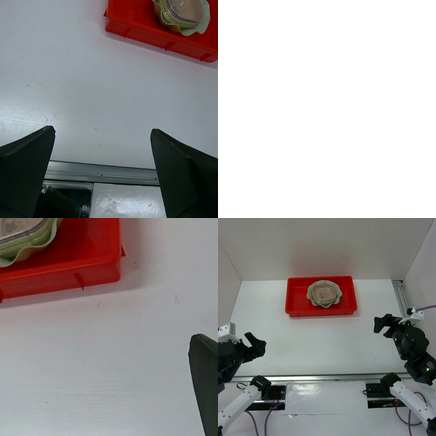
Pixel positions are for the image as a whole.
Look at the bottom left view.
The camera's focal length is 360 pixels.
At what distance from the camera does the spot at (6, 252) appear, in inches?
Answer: Around 22.4 inches
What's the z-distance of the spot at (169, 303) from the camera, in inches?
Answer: Around 20.1 inches
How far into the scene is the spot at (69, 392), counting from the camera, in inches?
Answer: Around 19.4 inches
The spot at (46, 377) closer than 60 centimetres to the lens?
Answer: Yes
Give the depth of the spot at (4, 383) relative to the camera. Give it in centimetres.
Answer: Around 52.6 centimetres
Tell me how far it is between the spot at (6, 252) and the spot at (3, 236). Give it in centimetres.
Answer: Around 5.5 centimetres
